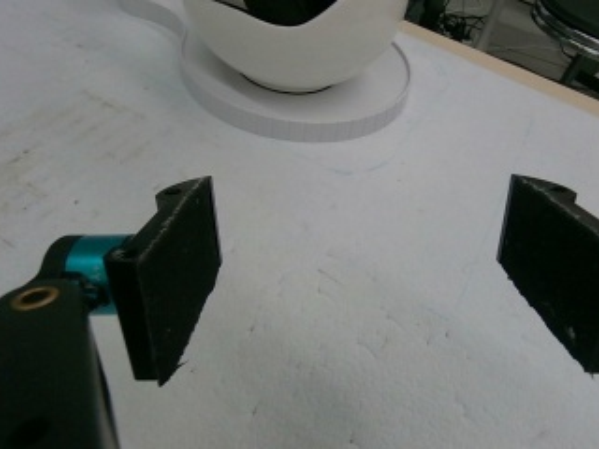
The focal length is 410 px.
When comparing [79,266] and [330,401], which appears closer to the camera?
[79,266]

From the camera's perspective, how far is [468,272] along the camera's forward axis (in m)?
0.201

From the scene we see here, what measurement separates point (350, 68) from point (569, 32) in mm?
801

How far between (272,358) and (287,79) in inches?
6.14

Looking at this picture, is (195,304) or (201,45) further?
(201,45)

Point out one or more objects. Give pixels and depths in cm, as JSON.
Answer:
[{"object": "bowl", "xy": [294, 38], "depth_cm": 20.7}]

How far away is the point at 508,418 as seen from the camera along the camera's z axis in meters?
0.157

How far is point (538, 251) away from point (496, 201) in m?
0.158

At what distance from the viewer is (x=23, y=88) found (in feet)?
0.851

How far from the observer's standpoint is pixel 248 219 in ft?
0.689

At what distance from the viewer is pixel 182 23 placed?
31.3 cm

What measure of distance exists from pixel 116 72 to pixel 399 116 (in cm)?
19.5

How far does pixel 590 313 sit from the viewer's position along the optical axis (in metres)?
0.077

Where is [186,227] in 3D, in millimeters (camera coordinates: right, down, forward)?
(-26, 1, 96)

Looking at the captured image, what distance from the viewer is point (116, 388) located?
0.505ft

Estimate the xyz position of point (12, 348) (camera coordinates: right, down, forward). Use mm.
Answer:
(-40, 18, 60)

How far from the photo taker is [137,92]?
10.57 inches

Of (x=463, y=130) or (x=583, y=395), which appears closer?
(x=583, y=395)
